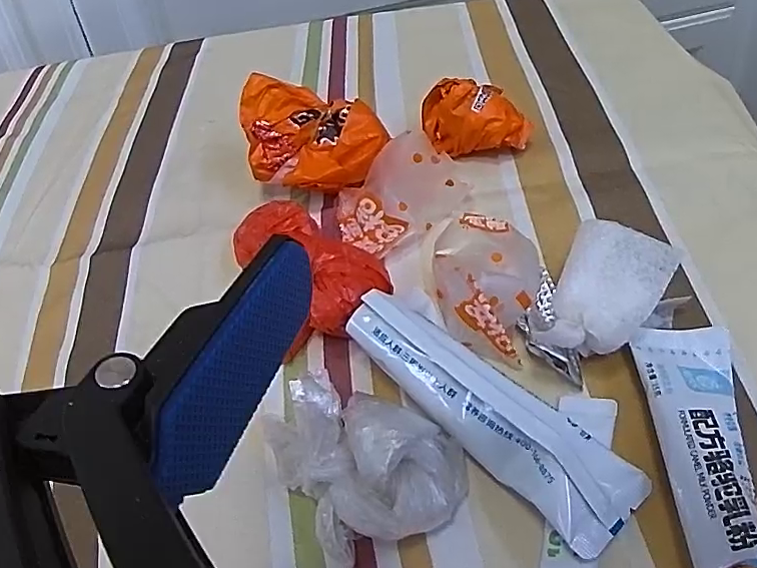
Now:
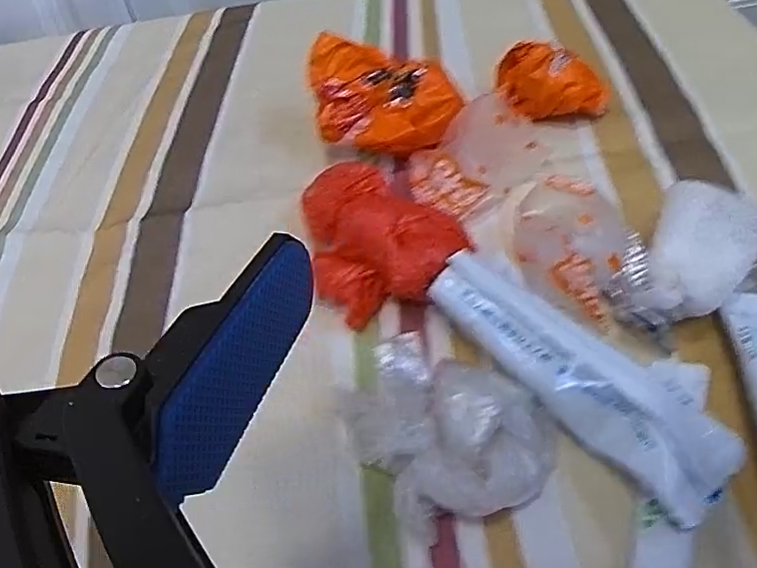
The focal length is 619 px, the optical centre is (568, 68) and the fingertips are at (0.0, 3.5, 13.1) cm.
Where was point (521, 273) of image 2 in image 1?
[437, 309]
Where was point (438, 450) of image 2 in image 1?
[351, 479]
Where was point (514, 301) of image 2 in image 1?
[422, 337]
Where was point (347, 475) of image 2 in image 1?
[277, 499]
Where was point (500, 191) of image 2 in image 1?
[421, 227]
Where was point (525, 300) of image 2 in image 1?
[433, 336]
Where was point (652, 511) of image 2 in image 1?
[555, 541]
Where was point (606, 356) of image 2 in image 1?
[510, 392]
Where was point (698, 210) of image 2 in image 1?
[606, 248]
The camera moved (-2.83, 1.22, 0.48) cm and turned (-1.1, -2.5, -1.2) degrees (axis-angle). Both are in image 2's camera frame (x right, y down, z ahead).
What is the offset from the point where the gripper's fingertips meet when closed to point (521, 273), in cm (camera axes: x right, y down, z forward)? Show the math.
Same point in image 1: (437, 309)
Lens distortion: too large to triangulate
Estimated depth ≈ 25.5 cm
Right of the camera ≈ -2.0 cm
Down from the camera ≈ 8.8 cm
From the fingertips = (right, down, depth) − fingertips = (-2.0, 8.8, 25.5) − (0.0, 3.5, 13.1) = (-2.0, 5.3, 12.4) cm
If I closed now, would that point be between the fingertips? no
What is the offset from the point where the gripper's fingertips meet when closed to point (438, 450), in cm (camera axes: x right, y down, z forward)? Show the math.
Same point in image 1: (351, 479)
Lens distortion: too large to triangulate
Estimated depth ≈ 17.0 cm
Right of the camera ≈ -4.2 cm
Down from the camera ≈ 12.4 cm
From the fingertips = (right, down, depth) − fingertips = (-4.2, 12.4, 17.0) − (0.0, 3.5, 13.1) = (-4.2, 8.9, 3.9) cm
If I closed now, would that point be between the fingertips? no
